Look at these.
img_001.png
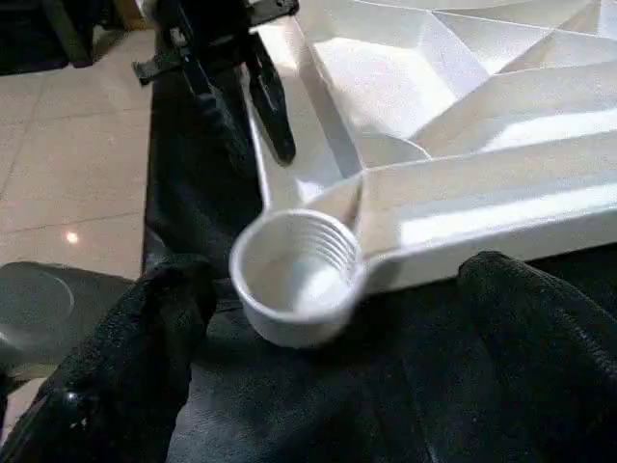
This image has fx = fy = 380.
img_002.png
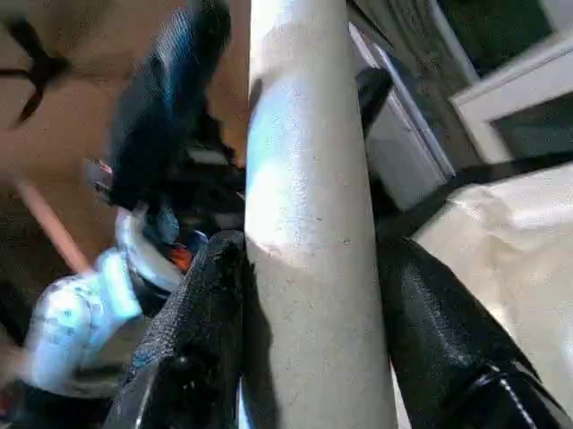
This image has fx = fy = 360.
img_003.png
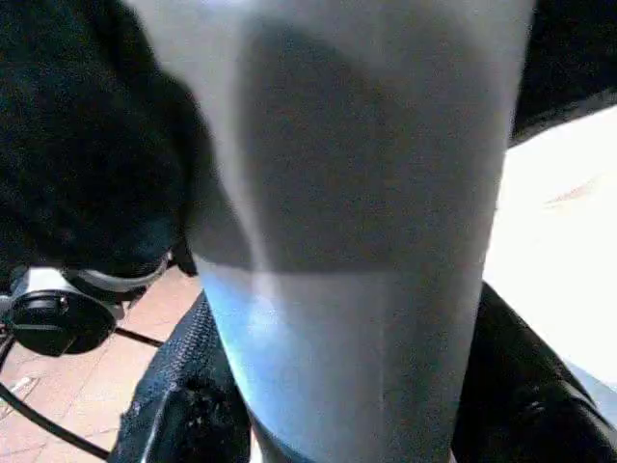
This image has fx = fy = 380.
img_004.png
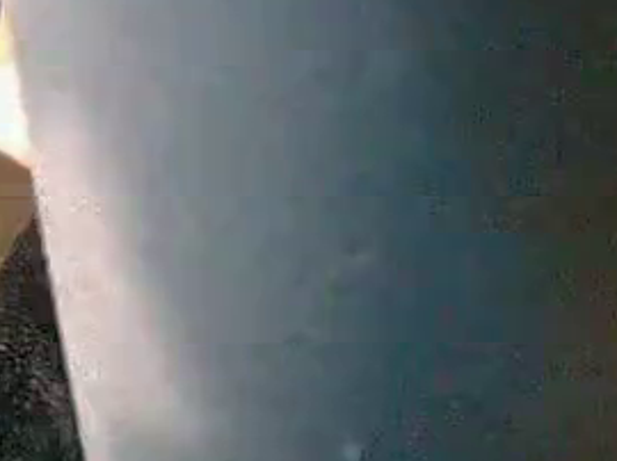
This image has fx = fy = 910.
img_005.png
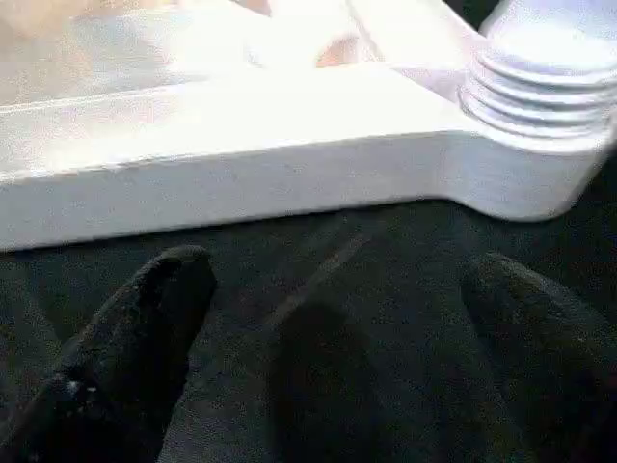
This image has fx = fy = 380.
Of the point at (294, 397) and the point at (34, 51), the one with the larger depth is the point at (34, 51).
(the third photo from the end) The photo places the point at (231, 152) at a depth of 4.1 centimetres.
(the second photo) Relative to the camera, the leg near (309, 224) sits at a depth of 9.1 centimetres.
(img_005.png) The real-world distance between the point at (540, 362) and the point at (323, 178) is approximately 11.3 centimetres.
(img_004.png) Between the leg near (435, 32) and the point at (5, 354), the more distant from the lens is the point at (5, 354).
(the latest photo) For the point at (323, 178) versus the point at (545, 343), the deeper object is the point at (323, 178).
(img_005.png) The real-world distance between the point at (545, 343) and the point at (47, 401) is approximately 8.2 centimetres.
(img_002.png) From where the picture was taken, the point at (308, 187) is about 9.5 centimetres away.
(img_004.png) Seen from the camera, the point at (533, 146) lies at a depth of 4.5 centimetres.
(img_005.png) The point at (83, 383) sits 6.0 centimetres from the camera.
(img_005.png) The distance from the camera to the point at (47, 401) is 5.6 centimetres.
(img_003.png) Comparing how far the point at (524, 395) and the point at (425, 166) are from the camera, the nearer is the point at (425, 166).
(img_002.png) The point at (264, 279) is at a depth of 8.9 centimetres.
